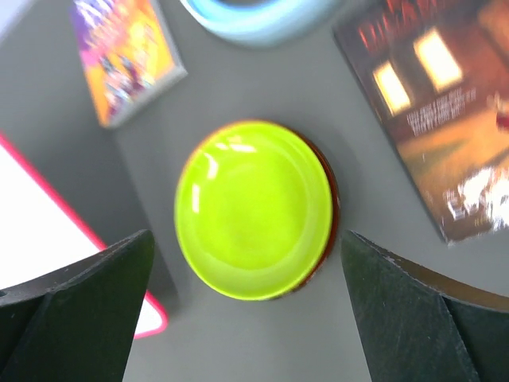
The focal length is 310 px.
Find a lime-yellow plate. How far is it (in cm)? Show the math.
Location: (253, 198)
Edges: (253, 121), (253, 299)
Size in the image = 299 - 121 = 178 px
True size ≈ 15.0 cm
Depth = focal length * true size / size in the image = 310 * 15.0 / 178 = 26.1 cm
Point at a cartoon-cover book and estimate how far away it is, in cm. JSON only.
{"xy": [131, 63], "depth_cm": 36.6}
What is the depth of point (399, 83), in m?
0.236
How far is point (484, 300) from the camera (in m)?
0.070
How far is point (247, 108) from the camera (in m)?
0.309
